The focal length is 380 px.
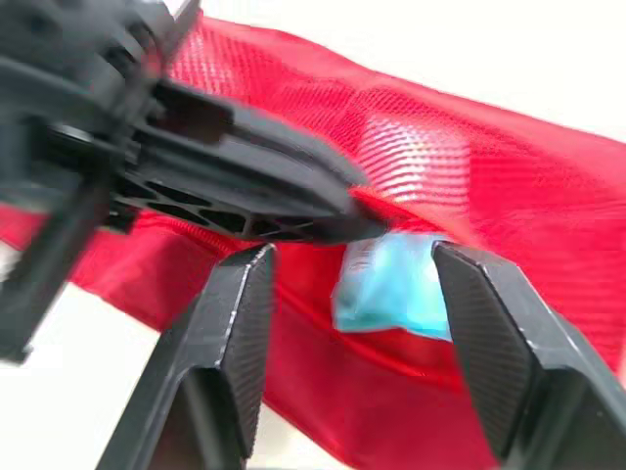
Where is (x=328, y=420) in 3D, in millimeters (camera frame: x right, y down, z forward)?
(6, 69, 140)

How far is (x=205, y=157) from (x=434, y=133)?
0.115 meters

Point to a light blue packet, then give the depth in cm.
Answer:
(391, 290), 12.8 cm

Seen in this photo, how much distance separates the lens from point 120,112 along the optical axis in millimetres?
88

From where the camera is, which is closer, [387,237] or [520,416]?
[520,416]

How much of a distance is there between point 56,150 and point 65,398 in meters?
0.111

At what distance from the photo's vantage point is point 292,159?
10.3 cm

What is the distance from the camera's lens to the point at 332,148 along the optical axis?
0.111m

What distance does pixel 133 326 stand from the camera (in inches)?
6.26

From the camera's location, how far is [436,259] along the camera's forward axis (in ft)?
0.342

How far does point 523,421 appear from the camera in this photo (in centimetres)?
6.2

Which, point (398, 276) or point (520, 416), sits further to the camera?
point (398, 276)

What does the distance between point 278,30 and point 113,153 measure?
0.172 metres

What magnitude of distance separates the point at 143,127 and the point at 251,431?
74mm

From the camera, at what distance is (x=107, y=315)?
0.530ft

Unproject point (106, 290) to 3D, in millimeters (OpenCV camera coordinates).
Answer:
(-90, 25, 165)

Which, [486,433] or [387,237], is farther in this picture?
[387,237]

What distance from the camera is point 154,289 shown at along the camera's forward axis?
0.534ft
